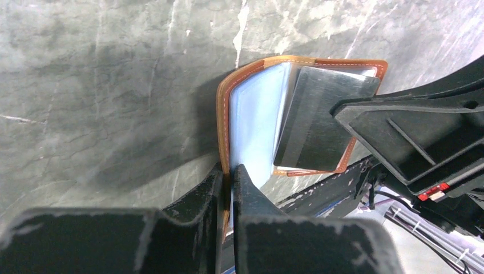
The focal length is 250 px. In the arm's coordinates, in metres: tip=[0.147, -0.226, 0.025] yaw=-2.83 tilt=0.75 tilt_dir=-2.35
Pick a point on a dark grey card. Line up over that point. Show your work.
Dark grey card: at (315, 139)
Where the gripper would land: (211, 151)
Gap right in the image ≈ 0.073 m
Gap up in the image ≈ -0.005 m, ignoring height (the point only appears above the landing spot because of the viewpoint)
Image right, in the arm's axes = (cos(yaw), sin(yaw)) = (cos(-2.83), sin(-2.83)) = (-0.952, -0.307)
Image up, in the arm's axes = (-sin(yaw), cos(yaw)) = (0.307, -0.952)
Move = gap right × image right + gap up × image up = 0.073 × (-0.952, -0.307) + (-0.005) × (0.307, -0.952) = (-0.071, -0.018) m
Goal = tip + move = (0.147, -0.226) + (-0.071, -0.018) = (0.076, -0.244) m
Distance to move = √((-0.071)² + (-0.018)²) = 0.073 m
Already lined up (within 0.02 m)? 0.073 ≥ 0.02, so no
